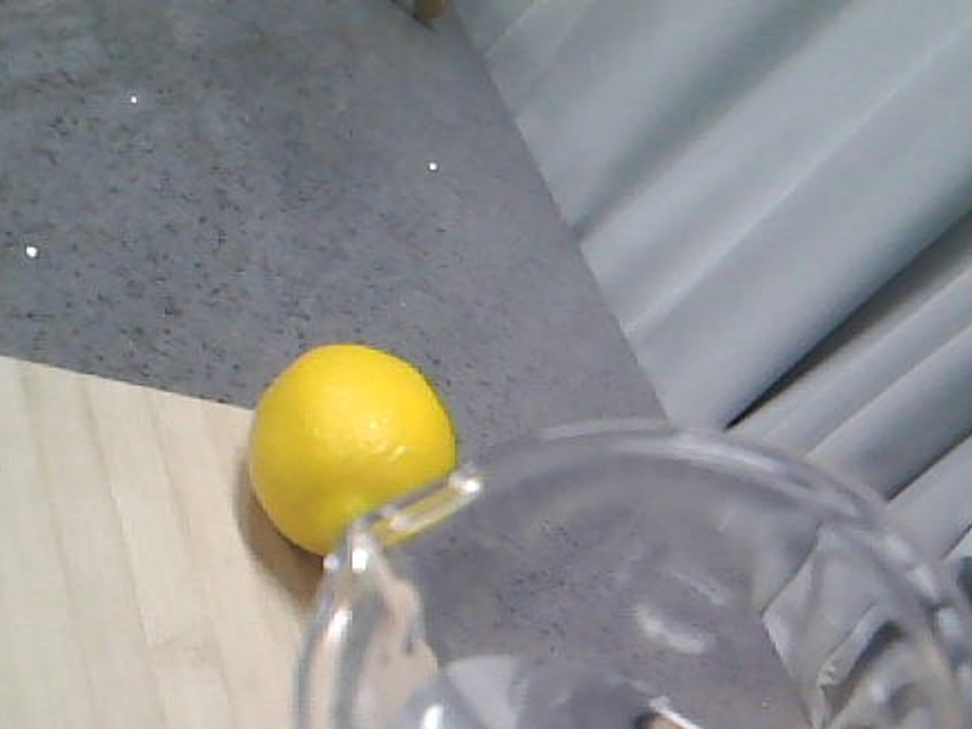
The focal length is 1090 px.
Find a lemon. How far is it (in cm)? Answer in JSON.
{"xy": [353, 433], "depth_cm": 33.3}
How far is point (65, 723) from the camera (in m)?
0.278
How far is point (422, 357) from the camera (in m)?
0.532
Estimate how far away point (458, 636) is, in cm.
11.0
